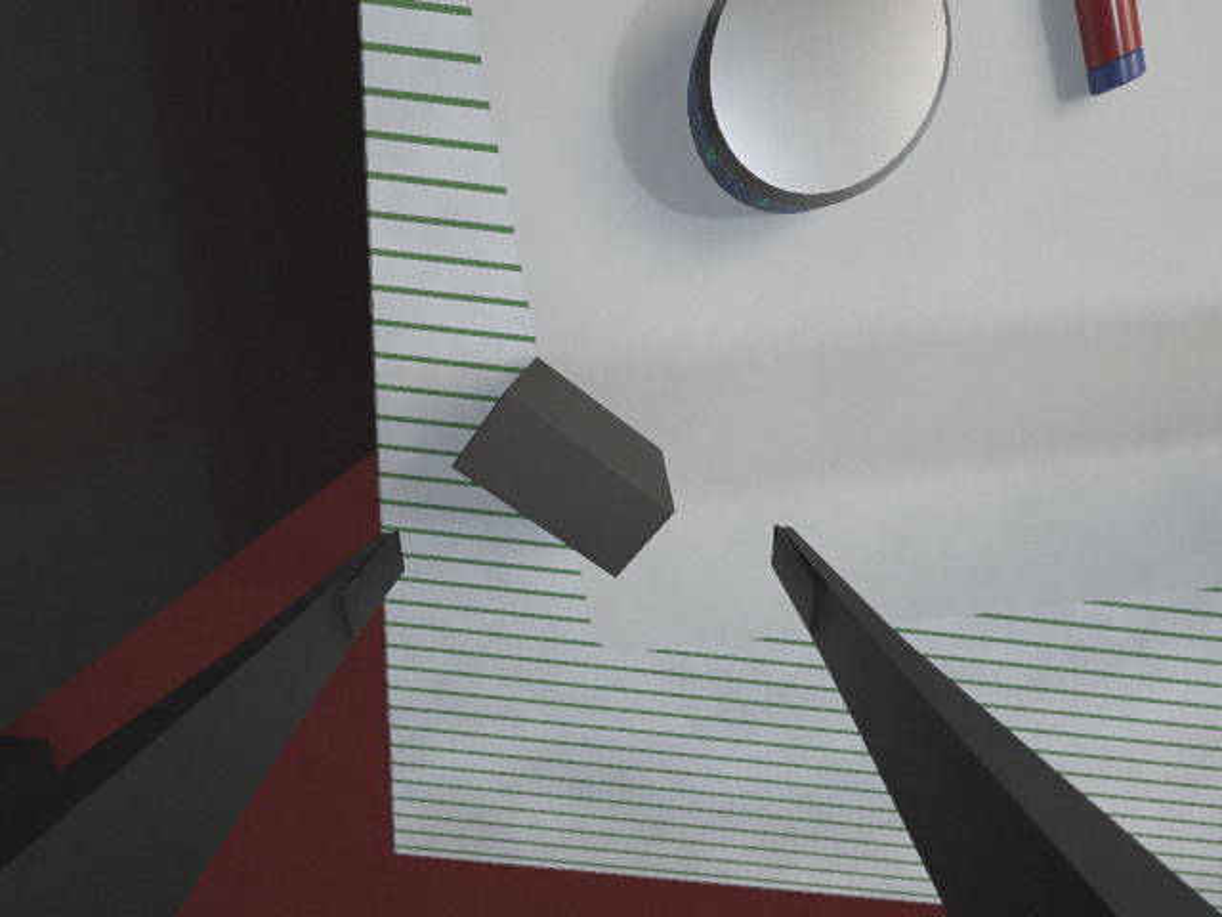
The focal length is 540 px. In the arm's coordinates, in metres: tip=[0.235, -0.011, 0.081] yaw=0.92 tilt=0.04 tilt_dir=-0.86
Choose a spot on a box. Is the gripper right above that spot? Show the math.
Box: pixel (571, 469)
Going straight down, the gripper lands at: (592, 494)
Gap right in the image: about -0.007 m
Gap up in the image: about 0.010 m
Image right, in the arm's axes = (cos(yaw), sin(yaw)) = (cos(0.92), sin(0.92)) = (0.606, 0.796)
Image up, in the arm's axes = (-sin(yaw), cos(yaw)) = (-0.796, 0.606)
Move = gap right * image right + gap up * image up = -0.007 * (0.606, 0.796) + 0.010 * (-0.796, 0.606) = (-0.012, 0.000) m
New position = tip + move = (0.235, -0.011) + (-0.012, 0.000) = (0.223, -0.011) m
Length of the move = sqrt((-0.012)^2 + 0.000^2) = 0.012 m
Lined up (within 0.02 m)? 0.012 < 0.02, so yes
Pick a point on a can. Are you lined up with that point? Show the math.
Can: pixel (814, 94)
Going straight down, the gripper lands at: (592, 494)
Gap right in the image: about 0.077 m
Gap up in the image: about 0.130 m
Image right, in the arm's axes = (cos(yaw), sin(yaw)) = (cos(0.92), sin(0.92)) = (0.606, 0.796)
Image up, in the arm's axes = (-sin(yaw), cos(yaw)) = (-0.796, 0.606)
Move = gap right * image right + gap up * image up = 0.077 * (0.606, 0.796) + 0.130 * (-0.796, 0.606) = (-0.057, 0.140) m
New position = tip + move = (0.235, -0.011) + (-0.057, 0.140) = (0.178, 0.129) m
Length of the move = sqrt((-0.057)^2 + 0.140^2) = 0.151 m
Lined up (within 0.02 m)? 0.151 >= 0.02, so no
